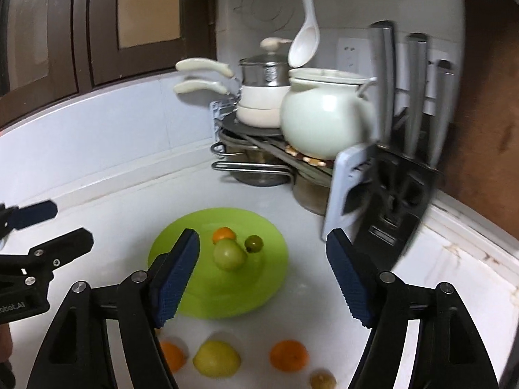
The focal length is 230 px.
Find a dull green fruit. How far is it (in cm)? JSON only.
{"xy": [230, 256], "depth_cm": 29.2}
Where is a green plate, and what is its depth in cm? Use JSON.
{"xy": [215, 292], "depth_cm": 27.6}
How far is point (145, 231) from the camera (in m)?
0.380
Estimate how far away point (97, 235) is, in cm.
35.7
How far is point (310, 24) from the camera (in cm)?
35.7
